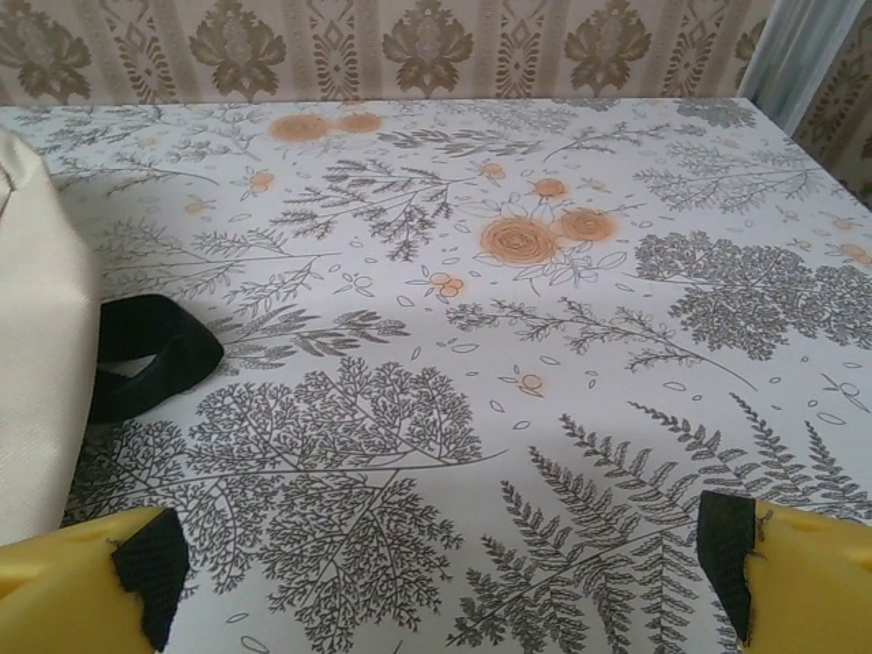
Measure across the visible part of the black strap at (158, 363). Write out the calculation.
Actual size ≈ 4.5 cm
Endpoints: (153, 408), (166, 297)
Apparent size = √((166 − 153)² + (408 − 297)²) = 112 px
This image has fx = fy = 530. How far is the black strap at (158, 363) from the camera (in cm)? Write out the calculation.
Distance = focal length × actual size / apparent size = 530 × 4.5 / 112 = 21.3 cm
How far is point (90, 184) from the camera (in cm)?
30.8
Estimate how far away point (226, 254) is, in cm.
26.8
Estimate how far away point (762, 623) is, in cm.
7.9
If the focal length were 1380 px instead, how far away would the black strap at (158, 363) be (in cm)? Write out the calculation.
Distance = focal length × actual size / apparent size = 1380 × 4.5 / 112 = 55.4 cm
